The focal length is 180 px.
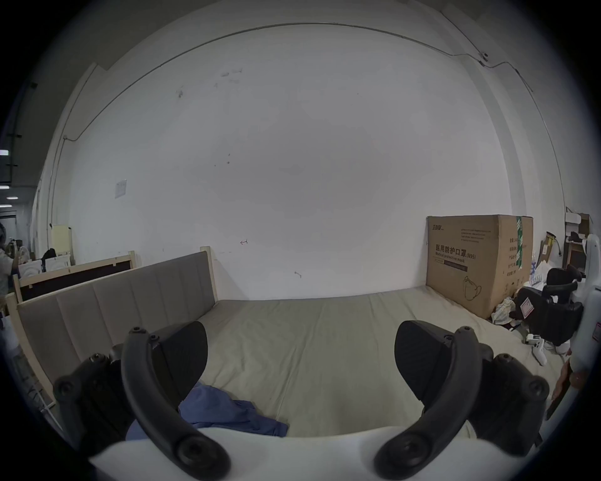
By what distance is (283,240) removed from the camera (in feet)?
3.529

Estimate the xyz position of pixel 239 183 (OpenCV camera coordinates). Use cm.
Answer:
(-39.2, -36.6, 105.5)

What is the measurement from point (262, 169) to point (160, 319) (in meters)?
0.986

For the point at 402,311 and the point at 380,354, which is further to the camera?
the point at 402,311

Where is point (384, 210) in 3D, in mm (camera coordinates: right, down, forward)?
(530, -196, 1034)

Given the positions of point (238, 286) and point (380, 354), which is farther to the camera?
point (238, 286)

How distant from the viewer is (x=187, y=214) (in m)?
1.085

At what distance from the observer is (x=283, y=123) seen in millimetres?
1004

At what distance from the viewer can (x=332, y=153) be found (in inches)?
39.84

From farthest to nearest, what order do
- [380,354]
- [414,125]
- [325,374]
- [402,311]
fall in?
[414,125], [402,311], [380,354], [325,374]

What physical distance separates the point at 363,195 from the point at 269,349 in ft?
3.161

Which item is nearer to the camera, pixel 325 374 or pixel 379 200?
pixel 325 374

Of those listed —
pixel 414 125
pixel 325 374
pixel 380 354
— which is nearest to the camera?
pixel 325 374

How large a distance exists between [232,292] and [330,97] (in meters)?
1.517

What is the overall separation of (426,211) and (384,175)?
0.394 metres

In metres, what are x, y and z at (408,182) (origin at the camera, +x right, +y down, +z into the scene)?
(0.714, -0.392, 1.005)

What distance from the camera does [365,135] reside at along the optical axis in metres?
0.986

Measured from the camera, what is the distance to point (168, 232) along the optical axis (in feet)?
3.619

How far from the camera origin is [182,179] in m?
1.067

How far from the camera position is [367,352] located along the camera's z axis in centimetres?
52.8

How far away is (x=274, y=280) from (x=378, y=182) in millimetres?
908

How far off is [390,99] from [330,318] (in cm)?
153.6

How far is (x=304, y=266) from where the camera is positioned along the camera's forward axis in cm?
108.3
